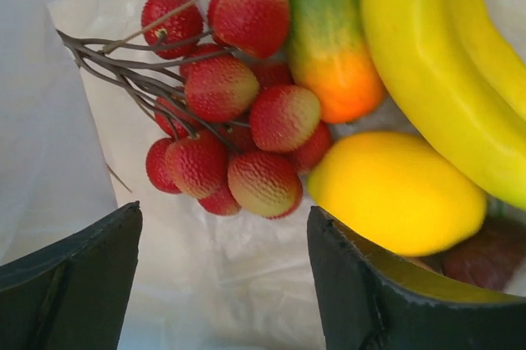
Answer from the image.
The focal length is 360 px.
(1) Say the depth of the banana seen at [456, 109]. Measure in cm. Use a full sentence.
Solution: Along the camera's viewing axis, the banana seen at [456, 109] is 15.9 cm out.
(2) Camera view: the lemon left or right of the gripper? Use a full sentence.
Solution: To center on the lemon, the arm must translate right.
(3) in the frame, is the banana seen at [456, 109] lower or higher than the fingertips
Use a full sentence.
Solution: The banana seen at [456, 109] is higher in the frame.
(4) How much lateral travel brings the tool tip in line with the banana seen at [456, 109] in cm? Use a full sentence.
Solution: Measured sideways from the fingers, the position of the banana seen at [456, 109] is 10.3 cm to the right.
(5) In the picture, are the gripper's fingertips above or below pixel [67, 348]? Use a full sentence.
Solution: In the picture, the gripper's fingertips are above pixel [67, 348].
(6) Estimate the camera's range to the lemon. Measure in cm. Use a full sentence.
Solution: Measured from the camera, the lemon is 18.4 cm away.
